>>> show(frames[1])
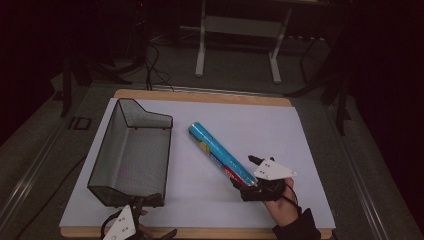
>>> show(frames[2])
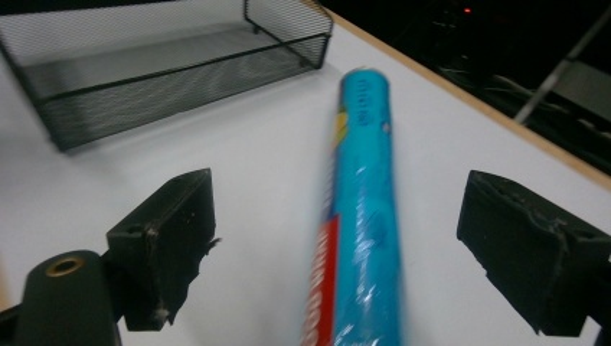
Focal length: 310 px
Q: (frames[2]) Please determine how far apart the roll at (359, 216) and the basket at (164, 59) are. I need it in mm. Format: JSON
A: {"result_mm": 321}
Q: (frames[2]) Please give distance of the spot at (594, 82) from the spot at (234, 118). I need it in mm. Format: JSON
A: {"result_mm": 1704}
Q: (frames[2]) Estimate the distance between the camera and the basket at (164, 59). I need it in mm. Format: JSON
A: {"result_mm": 383}
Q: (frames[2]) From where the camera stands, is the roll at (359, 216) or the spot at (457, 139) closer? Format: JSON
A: {"result": "roll at (359, 216)"}
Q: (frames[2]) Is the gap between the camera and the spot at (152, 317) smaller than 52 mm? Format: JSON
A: {"result": false}
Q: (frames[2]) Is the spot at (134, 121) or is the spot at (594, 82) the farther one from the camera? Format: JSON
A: {"result": "spot at (594, 82)"}
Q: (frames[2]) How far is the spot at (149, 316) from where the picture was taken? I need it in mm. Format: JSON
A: {"result_mm": 67}
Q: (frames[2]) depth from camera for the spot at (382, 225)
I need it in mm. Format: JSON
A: {"result_mm": 200}
